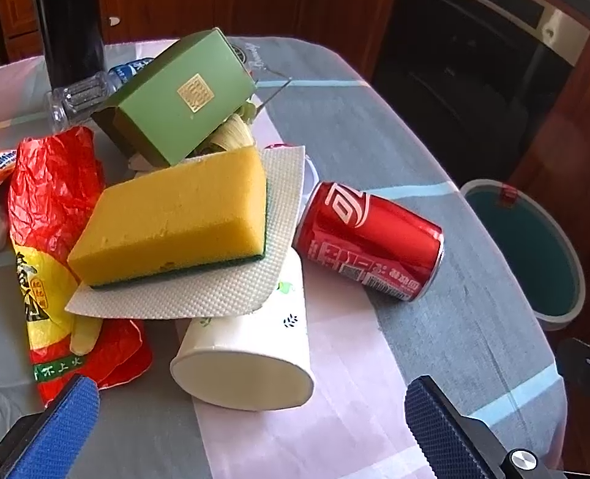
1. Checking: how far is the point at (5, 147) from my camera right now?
Roughly 302 mm from the viewpoint.
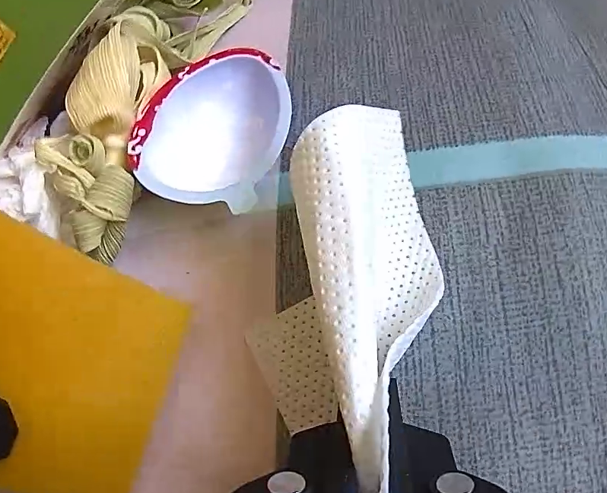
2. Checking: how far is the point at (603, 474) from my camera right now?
Roughly 97 mm from the viewpoint.
